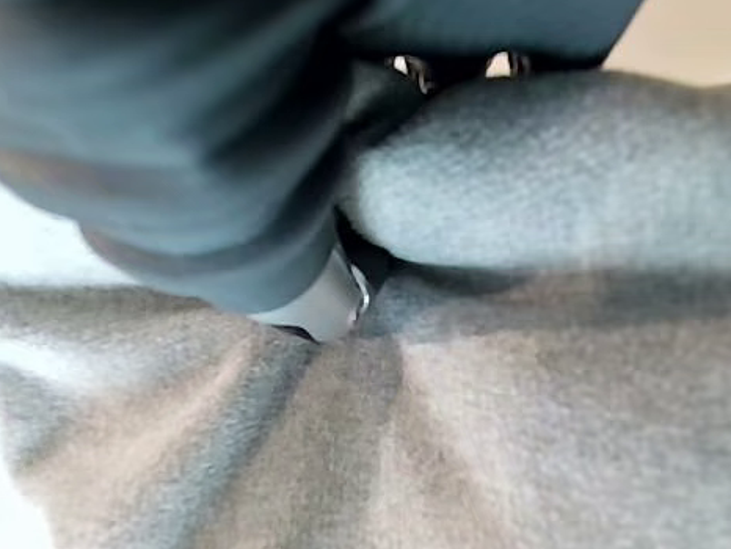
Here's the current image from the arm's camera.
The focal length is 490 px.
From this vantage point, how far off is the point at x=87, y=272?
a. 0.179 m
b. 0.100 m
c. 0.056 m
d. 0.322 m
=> b
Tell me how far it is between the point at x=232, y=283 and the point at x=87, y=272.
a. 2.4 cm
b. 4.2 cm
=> b
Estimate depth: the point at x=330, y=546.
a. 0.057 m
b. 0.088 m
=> b
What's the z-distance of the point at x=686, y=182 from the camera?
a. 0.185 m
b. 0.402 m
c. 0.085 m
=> c
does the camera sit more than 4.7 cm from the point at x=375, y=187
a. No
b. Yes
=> b
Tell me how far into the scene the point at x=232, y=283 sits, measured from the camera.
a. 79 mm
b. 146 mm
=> a
